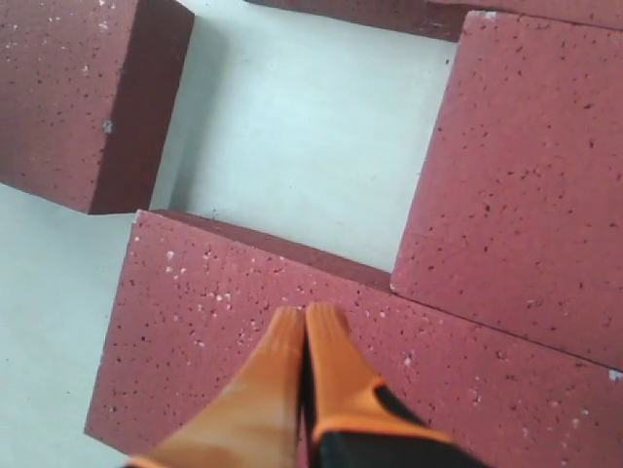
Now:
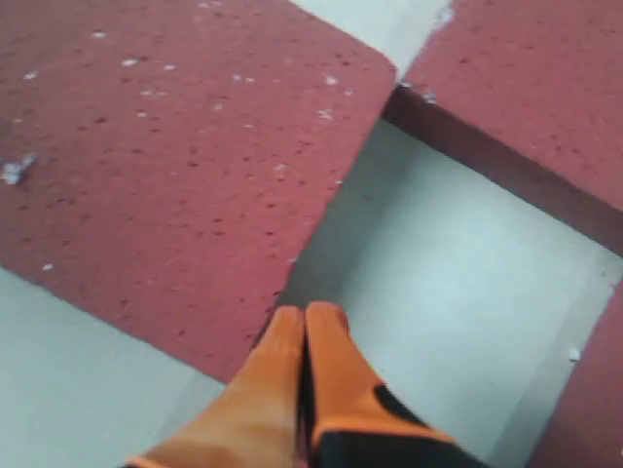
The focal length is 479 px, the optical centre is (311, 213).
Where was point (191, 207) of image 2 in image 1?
[95, 86]
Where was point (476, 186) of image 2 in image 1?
[327, 23]
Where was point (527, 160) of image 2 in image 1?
out of view
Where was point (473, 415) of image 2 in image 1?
[366, 205]
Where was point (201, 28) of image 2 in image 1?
out of view
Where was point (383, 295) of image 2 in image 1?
[277, 131]
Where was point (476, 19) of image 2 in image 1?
out of view
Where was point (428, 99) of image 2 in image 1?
out of view
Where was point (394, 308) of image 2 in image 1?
[288, 138]
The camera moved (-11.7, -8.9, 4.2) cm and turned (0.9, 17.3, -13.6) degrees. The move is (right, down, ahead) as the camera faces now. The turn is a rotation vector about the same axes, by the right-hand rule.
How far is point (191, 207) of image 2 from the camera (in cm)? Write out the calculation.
In image 1: (95, 86)
Lens distortion: small
Without the rotation = (95, 86) rotated by (-0.9, -17.3, 13.6) degrees = (-63, -7)
Disparity in x = -63 − 191 = -254 px
Pixels from centre = -63 − 311 = -374 px
Depth = (focal length × move right − pixels from centre × move ahead) ÷ disparity = (479 × (-11.7) − (-374) × 4.2) ÷ (-254) = (-5604.3 − (-1570.8)) ÷ (-254) = -4033.5 ÷ (-254) = 15.9 cm
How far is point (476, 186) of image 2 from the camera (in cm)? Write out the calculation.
In image 1: (327, 23)
Lens distortion: small
Without the rotation = (327, 23) rotated by (-0.9, -17.3, 13.6) degrees = (226, 19)
Disparity in x = 226 − 476 = -250 px
Pixels from centre = 226 − 311 = -85 px
Depth = (focal length × move right − pixels from centre × move ahead) ÷ disparity = (479 × (-11.7) − (-85) × 4.2) ÷ (-250) = (-5604.3 − (-357)) ÷ (-250) = -5247.3 ÷ (-250) = 21.0 cm
